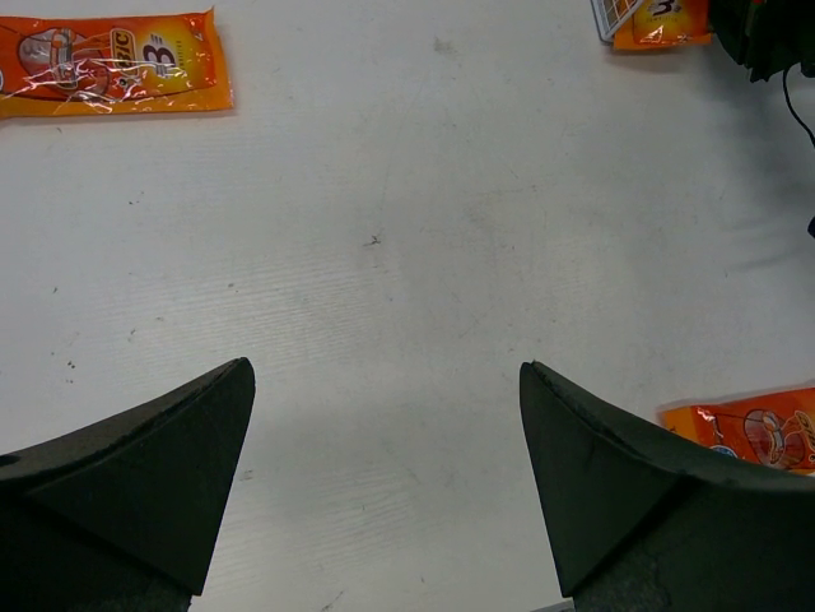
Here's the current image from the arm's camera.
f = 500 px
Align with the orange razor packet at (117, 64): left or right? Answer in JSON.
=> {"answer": "left"}
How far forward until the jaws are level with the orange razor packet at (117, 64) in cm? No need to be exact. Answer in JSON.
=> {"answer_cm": 25}
